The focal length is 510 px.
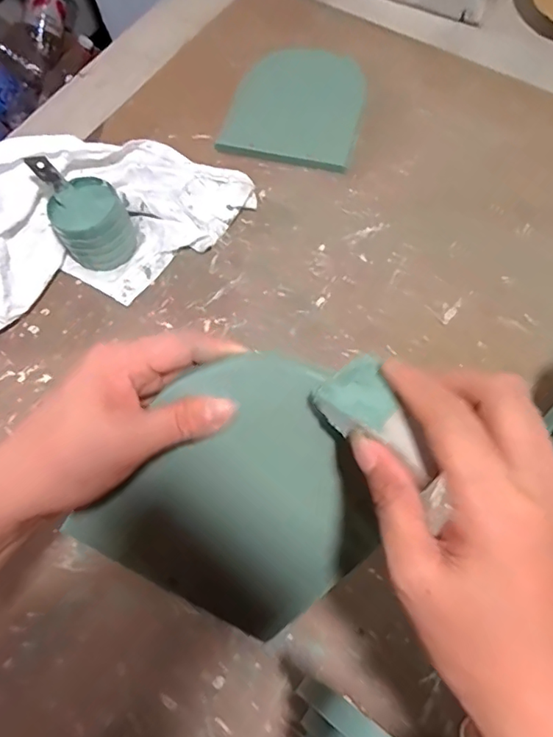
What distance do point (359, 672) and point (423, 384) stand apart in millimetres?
269

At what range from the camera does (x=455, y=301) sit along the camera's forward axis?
1.614 ft

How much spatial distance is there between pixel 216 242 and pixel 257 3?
0.392 metres

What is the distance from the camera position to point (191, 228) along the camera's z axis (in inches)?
21.07

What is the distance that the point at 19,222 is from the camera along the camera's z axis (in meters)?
0.511

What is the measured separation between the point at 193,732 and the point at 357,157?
1.811 feet

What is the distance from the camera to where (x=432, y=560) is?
0.186 meters

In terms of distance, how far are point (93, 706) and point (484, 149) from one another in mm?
645

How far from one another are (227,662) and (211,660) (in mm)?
12

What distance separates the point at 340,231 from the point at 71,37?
145.8 cm

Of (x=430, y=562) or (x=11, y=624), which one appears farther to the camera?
(x=11, y=624)

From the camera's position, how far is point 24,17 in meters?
1.343

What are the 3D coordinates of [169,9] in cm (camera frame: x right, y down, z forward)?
(-14.0, -47.8, 69.5)

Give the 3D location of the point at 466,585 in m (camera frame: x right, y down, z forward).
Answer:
(0.068, 0.077, 0.178)

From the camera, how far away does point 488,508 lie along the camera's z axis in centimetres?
17.4

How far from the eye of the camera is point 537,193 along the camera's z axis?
536 mm

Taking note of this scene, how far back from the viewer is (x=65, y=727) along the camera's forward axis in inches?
14.61

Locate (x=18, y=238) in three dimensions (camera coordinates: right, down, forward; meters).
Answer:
(-0.250, -0.127, 0.515)

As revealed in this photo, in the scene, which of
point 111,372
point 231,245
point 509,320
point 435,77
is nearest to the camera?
point 111,372

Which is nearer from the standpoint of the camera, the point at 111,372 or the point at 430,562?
the point at 430,562

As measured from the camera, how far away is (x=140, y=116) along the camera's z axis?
24.46 inches

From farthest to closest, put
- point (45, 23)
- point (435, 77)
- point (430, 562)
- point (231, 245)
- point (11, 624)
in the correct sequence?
point (45, 23), point (435, 77), point (231, 245), point (11, 624), point (430, 562)

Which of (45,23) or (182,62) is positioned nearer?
(182,62)
